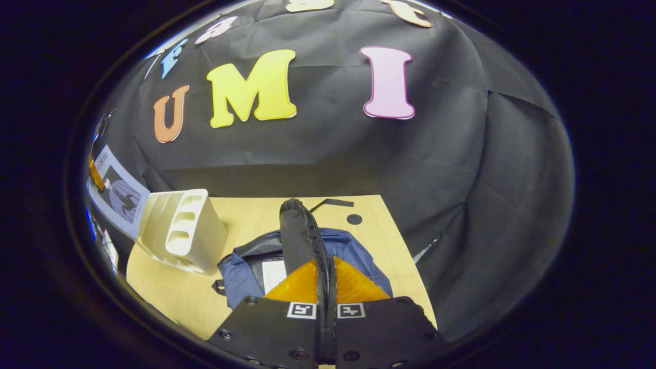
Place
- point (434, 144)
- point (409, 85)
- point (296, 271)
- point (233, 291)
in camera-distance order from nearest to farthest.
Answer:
point (296, 271) → point (233, 291) → point (409, 85) → point (434, 144)

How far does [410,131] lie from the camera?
1.572 feet

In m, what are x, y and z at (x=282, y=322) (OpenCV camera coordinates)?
(-0.019, 0.061, 0.054)

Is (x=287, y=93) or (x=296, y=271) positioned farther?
(x=287, y=93)

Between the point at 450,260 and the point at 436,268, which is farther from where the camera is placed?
the point at 436,268

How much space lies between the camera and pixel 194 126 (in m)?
0.495

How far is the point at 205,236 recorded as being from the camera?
373 millimetres

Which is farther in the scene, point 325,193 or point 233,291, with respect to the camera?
point 325,193

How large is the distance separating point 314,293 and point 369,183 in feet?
1.996

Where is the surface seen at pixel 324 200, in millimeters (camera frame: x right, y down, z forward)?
(-1, 0, 691)

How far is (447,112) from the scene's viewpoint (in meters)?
0.406

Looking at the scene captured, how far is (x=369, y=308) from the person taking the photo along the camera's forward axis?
0.063m

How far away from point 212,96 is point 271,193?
549 millimetres

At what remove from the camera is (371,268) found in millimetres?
362

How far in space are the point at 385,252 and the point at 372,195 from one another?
31.8 centimetres

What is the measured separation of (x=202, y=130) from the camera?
50.9 centimetres

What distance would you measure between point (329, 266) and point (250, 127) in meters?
0.592

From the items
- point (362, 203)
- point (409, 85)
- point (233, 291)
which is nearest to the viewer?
point (233, 291)

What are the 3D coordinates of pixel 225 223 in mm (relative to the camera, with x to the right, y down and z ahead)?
(-390, 103, 575)

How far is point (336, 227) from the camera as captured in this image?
56.1 cm

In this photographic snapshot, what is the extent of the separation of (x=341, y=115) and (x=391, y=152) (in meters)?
0.229

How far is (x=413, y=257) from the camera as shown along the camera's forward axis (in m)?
0.976

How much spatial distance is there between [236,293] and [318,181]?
51.9 cm
